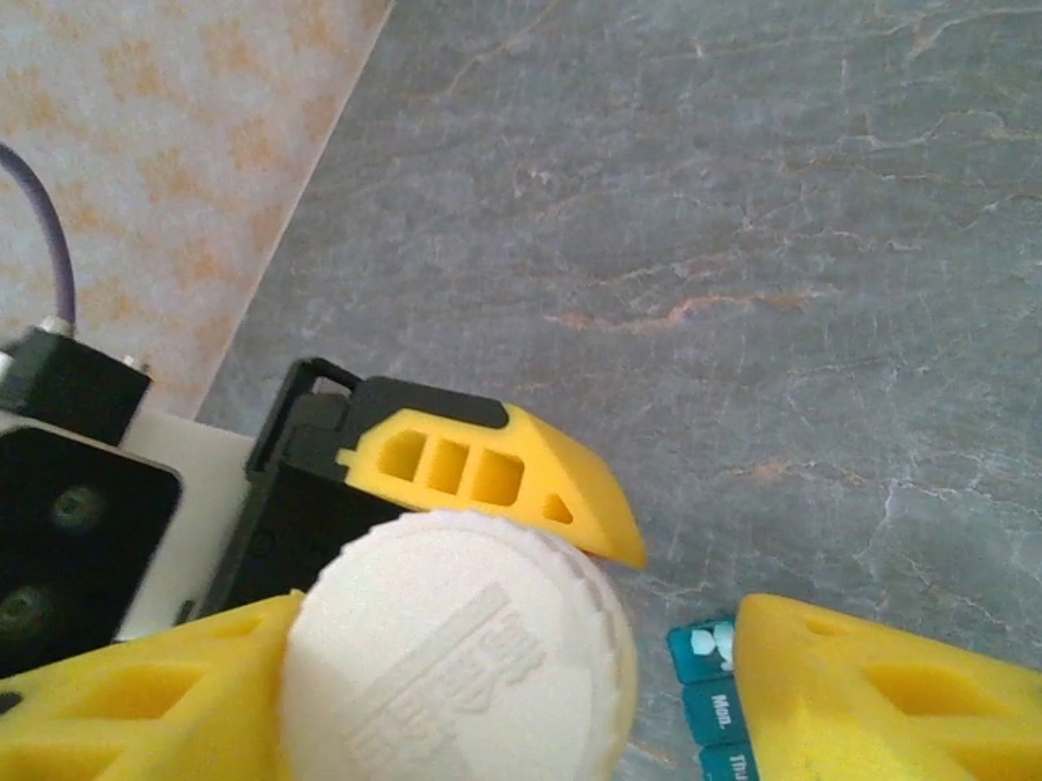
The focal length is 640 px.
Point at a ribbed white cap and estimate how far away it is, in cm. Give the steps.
Pixel: (461, 650)
Edge pixels: (288, 645), (634, 645)
Size in the image = 634 - 288 = 346 px
True size ~ 4.3 cm
Distance from the camera = focal length * true size / size in the image = 640 * 4.3 / 346 = 8.0 cm
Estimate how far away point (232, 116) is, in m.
0.660
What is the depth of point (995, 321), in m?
0.312
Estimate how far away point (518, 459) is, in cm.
13.1
